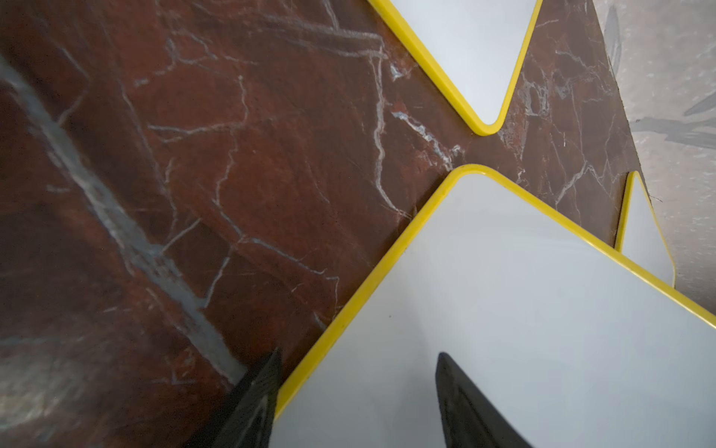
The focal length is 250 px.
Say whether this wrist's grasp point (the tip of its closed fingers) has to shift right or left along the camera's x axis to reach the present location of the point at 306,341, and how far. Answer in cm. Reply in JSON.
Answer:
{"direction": "left", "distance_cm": 2.1}

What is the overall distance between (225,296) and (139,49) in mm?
78

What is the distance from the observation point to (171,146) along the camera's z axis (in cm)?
8.1

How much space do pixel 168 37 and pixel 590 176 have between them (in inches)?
14.06

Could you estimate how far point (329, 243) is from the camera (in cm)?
10.9

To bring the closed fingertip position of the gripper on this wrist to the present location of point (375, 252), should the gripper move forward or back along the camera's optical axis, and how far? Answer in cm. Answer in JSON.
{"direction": "forward", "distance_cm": 2.6}

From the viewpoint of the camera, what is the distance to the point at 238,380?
0.091m

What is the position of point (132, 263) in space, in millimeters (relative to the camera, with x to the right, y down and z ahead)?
(-68, 11, 76)

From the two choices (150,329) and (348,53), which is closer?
(150,329)

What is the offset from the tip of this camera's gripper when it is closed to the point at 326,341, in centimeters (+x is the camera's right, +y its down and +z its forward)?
(-1.3, -0.4, 1.1)

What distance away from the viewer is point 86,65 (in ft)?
0.232

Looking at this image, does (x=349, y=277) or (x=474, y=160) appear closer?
(x=349, y=277)

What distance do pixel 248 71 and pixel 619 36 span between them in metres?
0.444

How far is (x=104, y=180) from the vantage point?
0.238ft

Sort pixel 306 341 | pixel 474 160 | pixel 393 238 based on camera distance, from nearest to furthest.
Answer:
pixel 306 341 → pixel 393 238 → pixel 474 160

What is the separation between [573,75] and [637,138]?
247 mm

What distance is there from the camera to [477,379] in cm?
10.4

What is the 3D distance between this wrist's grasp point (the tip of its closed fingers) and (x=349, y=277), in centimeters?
3.3

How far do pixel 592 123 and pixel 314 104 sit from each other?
1.029ft

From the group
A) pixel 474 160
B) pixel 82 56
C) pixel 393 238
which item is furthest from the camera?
pixel 474 160

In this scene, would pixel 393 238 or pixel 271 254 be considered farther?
pixel 393 238

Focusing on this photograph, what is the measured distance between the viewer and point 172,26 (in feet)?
0.264

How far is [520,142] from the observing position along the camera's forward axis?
190 mm

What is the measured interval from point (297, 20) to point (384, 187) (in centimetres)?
7.5

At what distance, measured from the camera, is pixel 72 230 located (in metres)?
0.069

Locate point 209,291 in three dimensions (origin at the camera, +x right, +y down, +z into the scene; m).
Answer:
(-0.050, 0.022, 0.086)

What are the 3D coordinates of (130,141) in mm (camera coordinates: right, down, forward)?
(-68, -23, 76)
